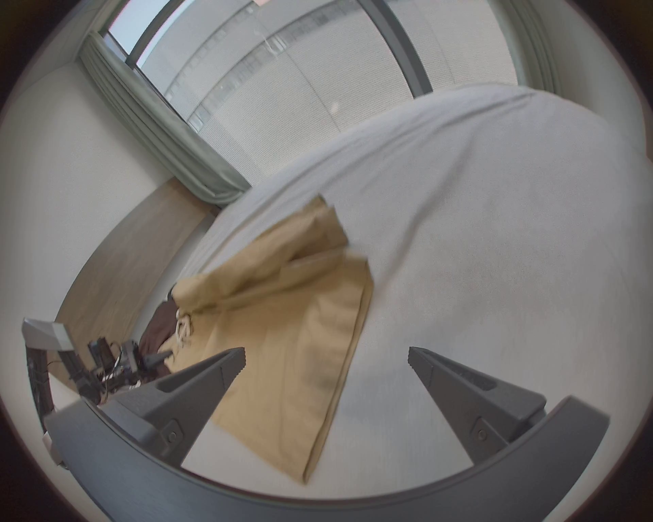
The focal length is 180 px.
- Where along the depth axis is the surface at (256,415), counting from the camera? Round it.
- 14 centimetres
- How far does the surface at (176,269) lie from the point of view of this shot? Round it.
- 88 centimetres
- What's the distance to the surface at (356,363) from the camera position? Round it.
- 13 centimetres
